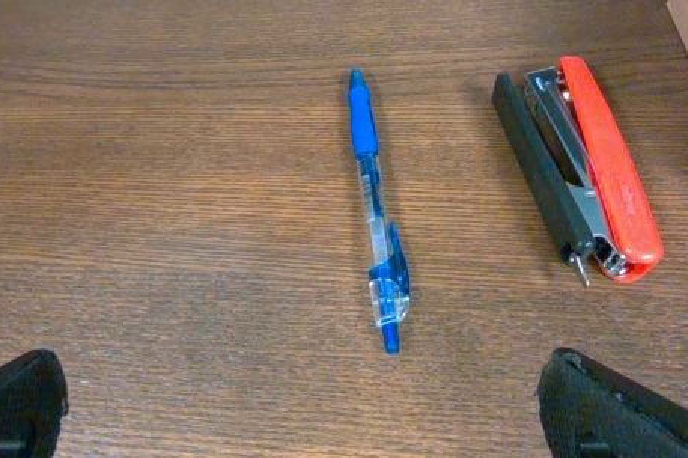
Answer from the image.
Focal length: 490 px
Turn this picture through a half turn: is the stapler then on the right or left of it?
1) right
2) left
2
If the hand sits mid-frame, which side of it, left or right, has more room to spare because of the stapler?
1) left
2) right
1
